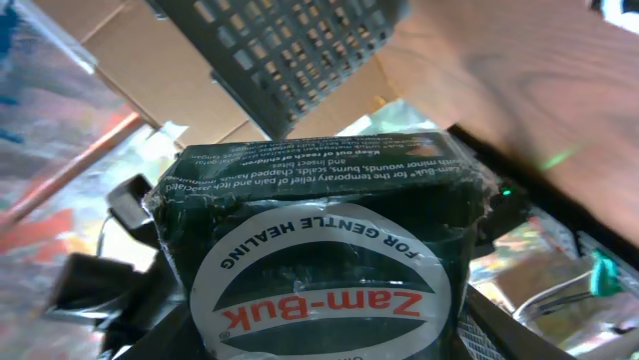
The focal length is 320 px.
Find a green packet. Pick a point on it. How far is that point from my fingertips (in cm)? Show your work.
Where the fingertips would meet: at (315, 297), depth ≈ 9.5 cm
Green packet: at (316, 228), depth ≈ 5.8 cm
Forward = object depth − fingertip depth = 5.8 − 9.5 = -3.7 cm
Right of the fingertips ≈ 0.0 cm
Down from the fingertips ≈ -2.6 cm
Straight-line distance = √(forward² + right² + down²) = √((-3.7)² + 0.0² + (-2.6)²) = 4.5 cm
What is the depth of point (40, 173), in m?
1.108
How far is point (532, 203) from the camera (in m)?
0.444
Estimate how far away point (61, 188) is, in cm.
114.4
